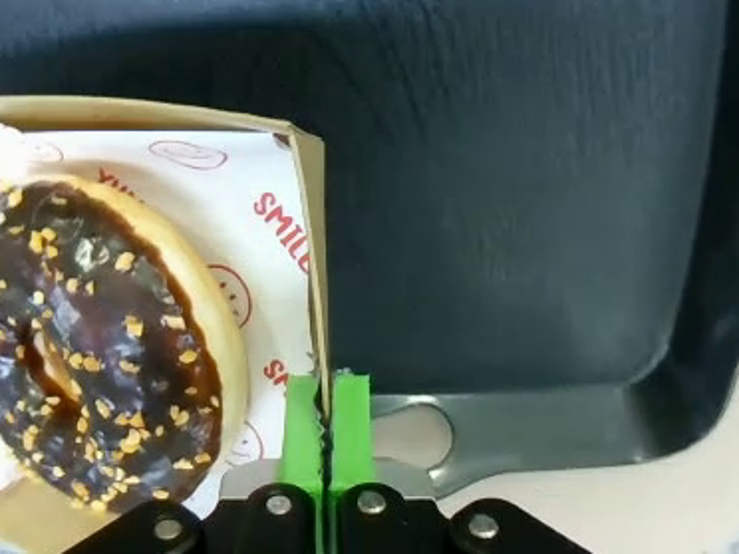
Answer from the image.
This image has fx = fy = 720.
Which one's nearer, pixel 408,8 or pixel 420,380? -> pixel 408,8
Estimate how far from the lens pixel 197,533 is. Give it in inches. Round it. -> 4
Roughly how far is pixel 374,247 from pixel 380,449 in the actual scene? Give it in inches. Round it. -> 3
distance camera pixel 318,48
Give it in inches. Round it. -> 8
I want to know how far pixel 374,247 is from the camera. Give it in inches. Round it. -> 9
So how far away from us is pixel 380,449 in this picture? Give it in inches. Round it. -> 10
